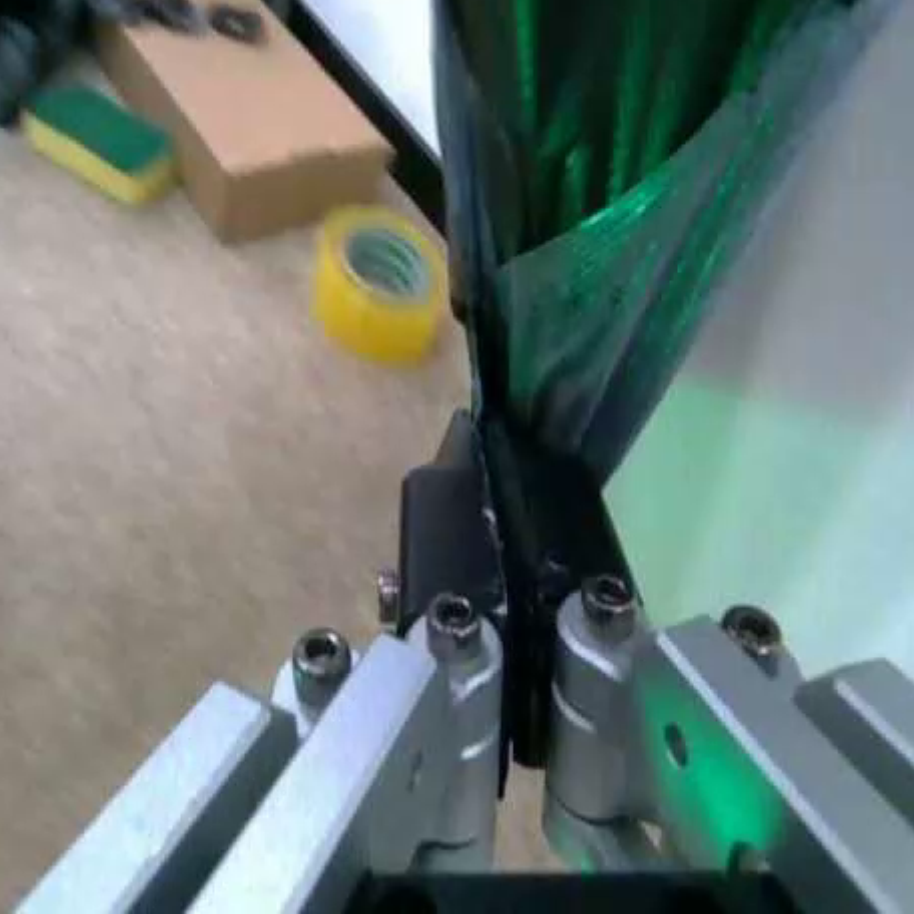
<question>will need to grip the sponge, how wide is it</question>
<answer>About 7.1 centimetres</answer>
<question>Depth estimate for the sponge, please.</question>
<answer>About 56.6 centimetres</answer>
